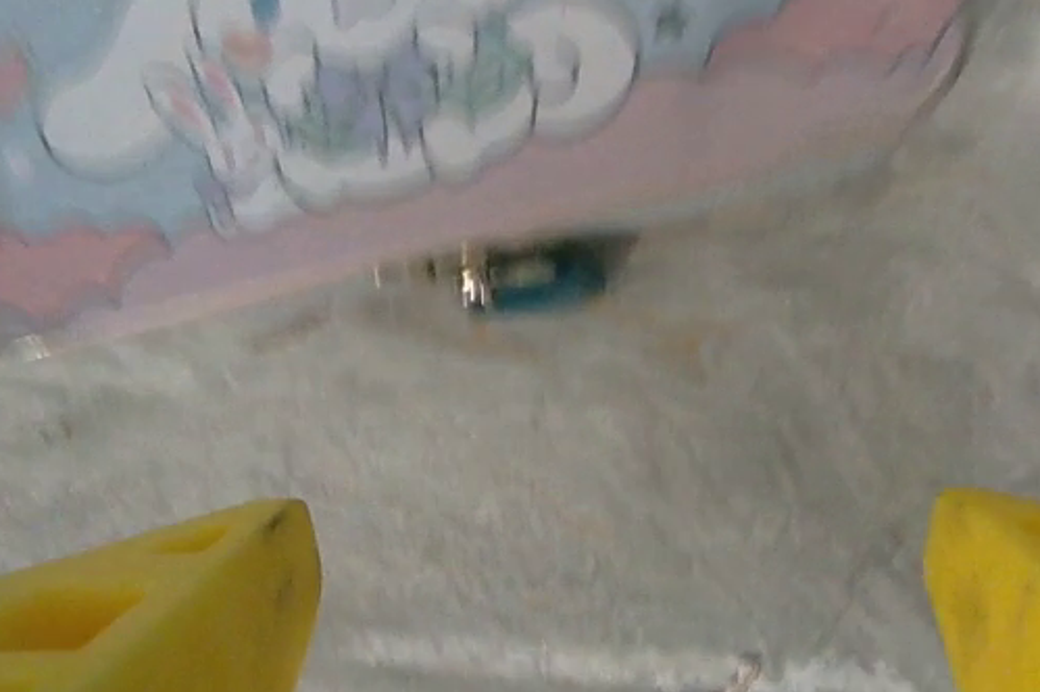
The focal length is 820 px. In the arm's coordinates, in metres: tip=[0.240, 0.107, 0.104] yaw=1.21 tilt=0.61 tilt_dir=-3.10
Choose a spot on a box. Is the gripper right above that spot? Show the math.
Box: at (315, 5)
Where the gripper would land: (730, 427)
Error right in the picture ≈ -0.053 m
Error up in the picture ≈ 0.074 m
Picture right, in the arm's axes = (cos(yaw), sin(yaw)) = (cos(1.21), sin(1.21)) = (0.353, 0.936)
Picture up, in the arm's axes = (-sin(yaw), cos(yaw)) = (-0.936, 0.353)
Move = error right × picture right + error up × picture up = -0.053 × (0.353, 0.936) + 0.074 × (-0.936, 0.353) = (-0.088, -0.023) m
New position = tip + move = (0.240, 0.107) + (-0.088, -0.023) = (0.152, 0.084) m
Length of the move = √((-0.088)² + (-0.023)²) = 0.091 m
Lined up (within 0.02 m)? 0.091 ≥ 0.02, so no
